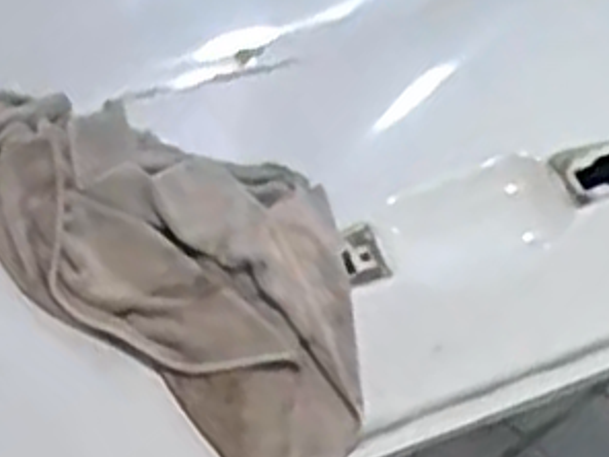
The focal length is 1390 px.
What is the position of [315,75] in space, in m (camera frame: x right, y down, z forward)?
(0.009, -0.124, 1.128)

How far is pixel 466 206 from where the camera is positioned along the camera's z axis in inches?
37.30

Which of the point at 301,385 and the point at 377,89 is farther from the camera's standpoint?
the point at 377,89

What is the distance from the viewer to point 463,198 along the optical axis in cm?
94.9

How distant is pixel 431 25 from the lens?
1.170 m

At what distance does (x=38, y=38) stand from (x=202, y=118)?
1.786ft

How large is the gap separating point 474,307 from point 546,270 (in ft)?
0.179

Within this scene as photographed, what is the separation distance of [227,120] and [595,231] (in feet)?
1.001

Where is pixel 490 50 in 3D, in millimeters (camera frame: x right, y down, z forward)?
(152, -145, 1149)

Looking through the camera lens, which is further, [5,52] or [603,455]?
[5,52]

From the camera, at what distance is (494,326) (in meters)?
0.918

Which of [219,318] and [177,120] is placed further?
[177,120]

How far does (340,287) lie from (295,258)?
0.119 feet

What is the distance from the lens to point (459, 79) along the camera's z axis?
3.786 ft

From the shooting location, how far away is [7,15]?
1509 millimetres

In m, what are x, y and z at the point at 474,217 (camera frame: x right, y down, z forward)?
(0.114, -0.008, 0.945)

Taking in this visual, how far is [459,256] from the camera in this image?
93.4 cm

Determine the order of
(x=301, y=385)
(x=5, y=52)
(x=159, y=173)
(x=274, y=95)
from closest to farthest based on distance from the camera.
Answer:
(x=301, y=385) → (x=159, y=173) → (x=274, y=95) → (x=5, y=52)

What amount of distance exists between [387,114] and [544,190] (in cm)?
22.9

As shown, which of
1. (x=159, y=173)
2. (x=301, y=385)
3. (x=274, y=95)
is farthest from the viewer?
(x=274, y=95)

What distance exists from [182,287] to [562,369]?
10.03 inches

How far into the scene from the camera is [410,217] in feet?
3.085

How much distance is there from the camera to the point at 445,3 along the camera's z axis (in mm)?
1168
